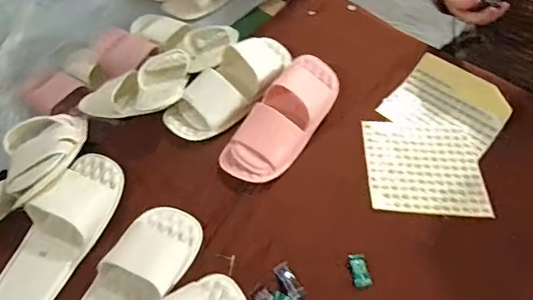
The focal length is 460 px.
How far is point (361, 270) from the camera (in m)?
0.62
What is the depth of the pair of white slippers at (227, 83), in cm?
79.9
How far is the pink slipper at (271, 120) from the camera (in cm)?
75.5
